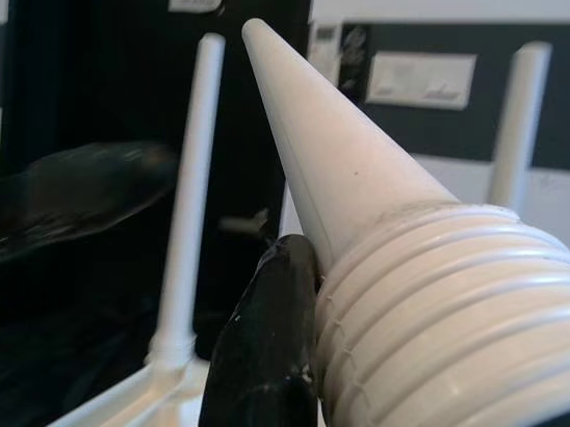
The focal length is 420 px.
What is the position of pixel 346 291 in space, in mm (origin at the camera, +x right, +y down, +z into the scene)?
(10, 13, 68)

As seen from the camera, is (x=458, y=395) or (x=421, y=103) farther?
(x=421, y=103)

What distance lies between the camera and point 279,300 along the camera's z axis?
0.220 feet

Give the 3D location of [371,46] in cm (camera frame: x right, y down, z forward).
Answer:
(16.2, -31.3, 77.2)

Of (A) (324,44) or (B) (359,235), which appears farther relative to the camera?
(A) (324,44)

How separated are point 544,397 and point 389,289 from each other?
28mm

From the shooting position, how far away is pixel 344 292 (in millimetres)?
68

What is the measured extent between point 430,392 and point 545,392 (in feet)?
0.056

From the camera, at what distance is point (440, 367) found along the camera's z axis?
0.228ft

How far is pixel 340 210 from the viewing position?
80mm

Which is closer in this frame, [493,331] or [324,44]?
[493,331]

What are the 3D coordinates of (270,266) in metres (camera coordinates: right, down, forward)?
(-0.002, 0.009, 0.074)

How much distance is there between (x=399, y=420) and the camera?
0.069 meters

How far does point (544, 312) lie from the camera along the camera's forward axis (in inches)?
2.74

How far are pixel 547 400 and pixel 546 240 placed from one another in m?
0.026

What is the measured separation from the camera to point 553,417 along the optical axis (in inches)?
2.47

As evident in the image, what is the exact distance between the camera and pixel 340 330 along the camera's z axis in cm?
6.9

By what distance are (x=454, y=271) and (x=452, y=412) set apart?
2.2 centimetres

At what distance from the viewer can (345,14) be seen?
2.596 ft

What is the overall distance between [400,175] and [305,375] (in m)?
0.042
